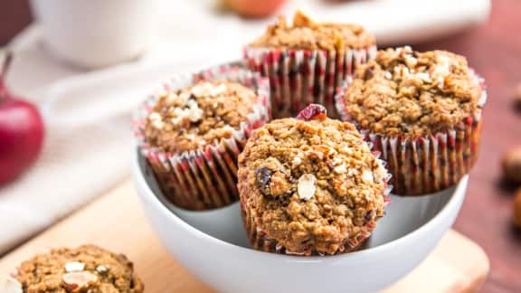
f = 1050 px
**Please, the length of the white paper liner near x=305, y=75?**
0.064 m.

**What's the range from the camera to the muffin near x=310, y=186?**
0.457 m.

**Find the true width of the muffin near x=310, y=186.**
0.066 m.

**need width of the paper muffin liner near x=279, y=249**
0.062 m.

